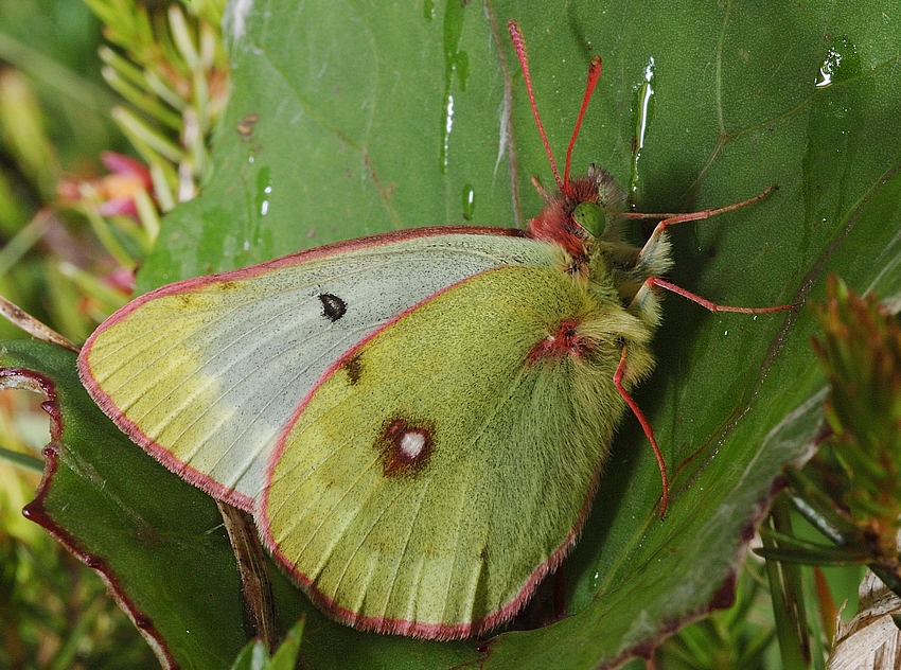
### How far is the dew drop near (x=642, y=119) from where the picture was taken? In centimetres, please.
Approx. 6.3 cm

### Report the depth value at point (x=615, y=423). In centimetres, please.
Approx. 6.2 cm

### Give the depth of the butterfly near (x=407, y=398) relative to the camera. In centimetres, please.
Approx. 6.4 cm

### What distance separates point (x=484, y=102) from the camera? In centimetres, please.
Approx. 6.9 cm

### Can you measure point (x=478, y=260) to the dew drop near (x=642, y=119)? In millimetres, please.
Approx. 11 mm

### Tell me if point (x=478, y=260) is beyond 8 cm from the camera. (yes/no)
No

